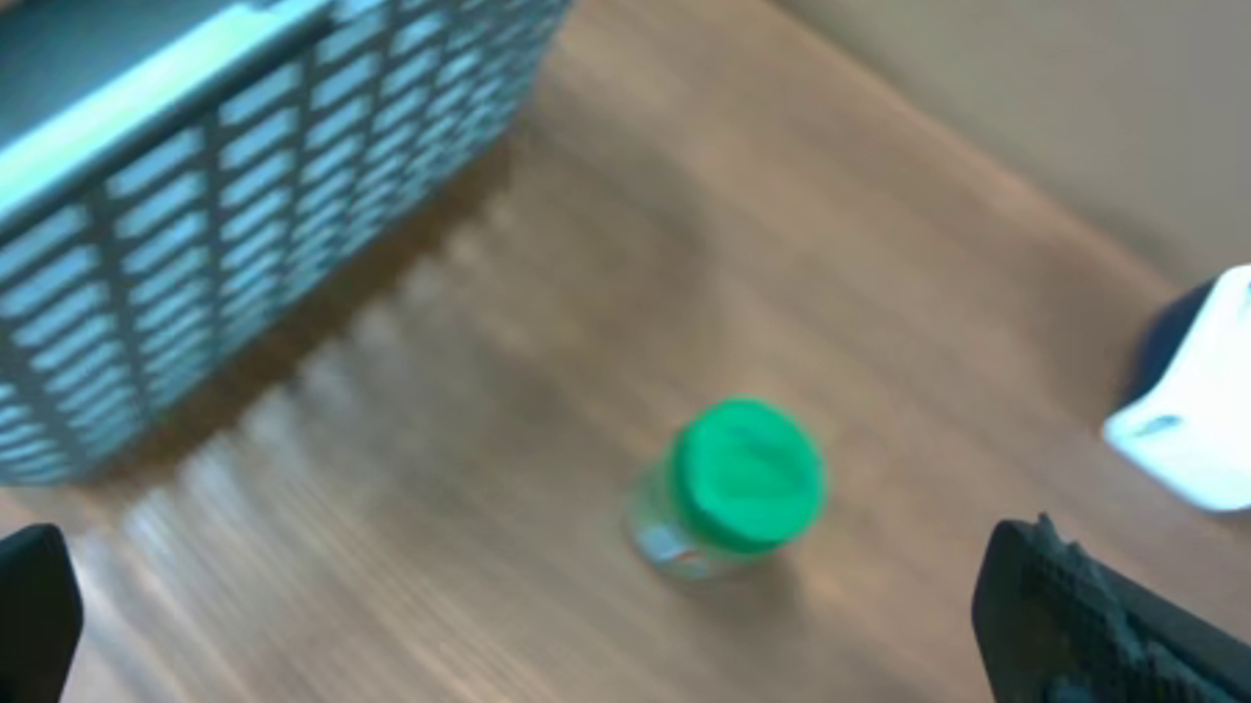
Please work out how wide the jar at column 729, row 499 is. ~6.1 cm
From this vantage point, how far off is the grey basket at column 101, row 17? ~51.8 cm
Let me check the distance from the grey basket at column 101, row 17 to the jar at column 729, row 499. ~43.4 cm
